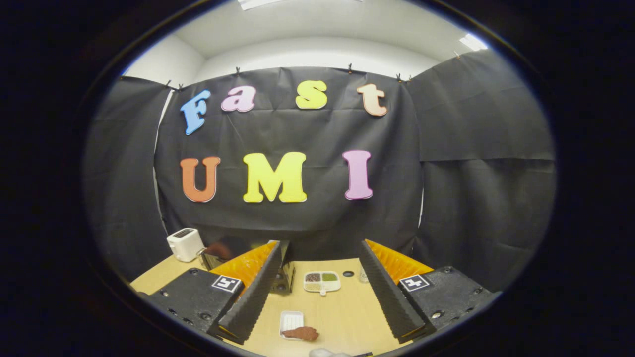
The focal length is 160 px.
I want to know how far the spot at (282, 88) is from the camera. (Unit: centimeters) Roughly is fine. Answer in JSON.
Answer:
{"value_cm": 82}
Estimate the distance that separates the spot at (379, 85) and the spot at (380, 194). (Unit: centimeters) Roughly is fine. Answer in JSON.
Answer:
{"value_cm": 88}
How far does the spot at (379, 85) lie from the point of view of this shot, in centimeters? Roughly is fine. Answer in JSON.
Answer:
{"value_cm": 89}
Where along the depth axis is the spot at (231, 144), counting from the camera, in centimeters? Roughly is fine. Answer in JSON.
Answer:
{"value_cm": 81}
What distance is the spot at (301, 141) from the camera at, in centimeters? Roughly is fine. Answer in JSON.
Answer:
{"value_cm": 87}
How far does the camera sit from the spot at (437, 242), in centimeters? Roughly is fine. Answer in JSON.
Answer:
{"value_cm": 72}
